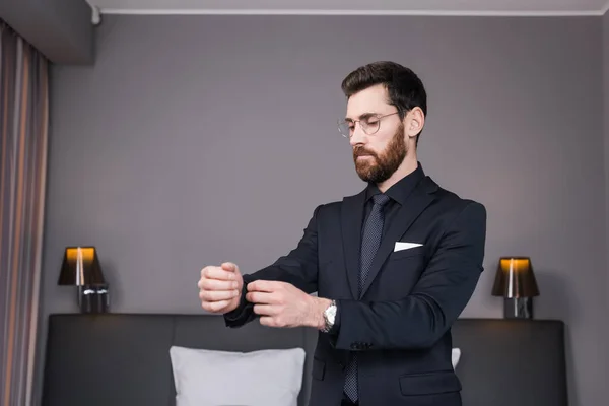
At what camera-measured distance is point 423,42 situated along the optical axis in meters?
4.14

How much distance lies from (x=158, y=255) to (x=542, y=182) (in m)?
2.13

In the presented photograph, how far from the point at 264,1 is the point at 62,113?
50.2 inches

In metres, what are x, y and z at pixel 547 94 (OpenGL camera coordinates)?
(1.34, 0.60, -4.12)

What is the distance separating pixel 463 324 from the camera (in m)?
3.81

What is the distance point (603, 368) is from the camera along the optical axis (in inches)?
157

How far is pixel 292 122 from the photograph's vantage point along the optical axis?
13.6 feet

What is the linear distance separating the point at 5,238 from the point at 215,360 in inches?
45.5

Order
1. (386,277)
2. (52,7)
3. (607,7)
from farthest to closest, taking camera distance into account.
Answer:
(607,7), (52,7), (386,277)

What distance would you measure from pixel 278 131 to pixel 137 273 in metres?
1.09

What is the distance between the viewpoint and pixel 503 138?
4.10 metres

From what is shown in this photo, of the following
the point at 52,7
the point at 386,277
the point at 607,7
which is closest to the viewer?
the point at 386,277

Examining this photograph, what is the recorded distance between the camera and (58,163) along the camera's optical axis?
13.5ft

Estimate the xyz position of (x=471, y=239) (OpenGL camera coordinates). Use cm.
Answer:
(39, -8, -174)

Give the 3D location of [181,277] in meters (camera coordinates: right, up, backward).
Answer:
(-0.67, -0.41, -4.07)

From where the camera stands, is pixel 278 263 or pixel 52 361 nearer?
pixel 278 263

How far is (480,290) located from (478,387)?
55 centimetres

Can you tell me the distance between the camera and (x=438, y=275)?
166 centimetres

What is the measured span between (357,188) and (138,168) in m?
1.21

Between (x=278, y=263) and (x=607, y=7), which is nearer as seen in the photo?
(x=278, y=263)

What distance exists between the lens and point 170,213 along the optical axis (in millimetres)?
4090

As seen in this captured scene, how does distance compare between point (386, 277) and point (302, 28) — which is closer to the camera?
point (386, 277)

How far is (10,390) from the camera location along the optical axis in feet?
12.0
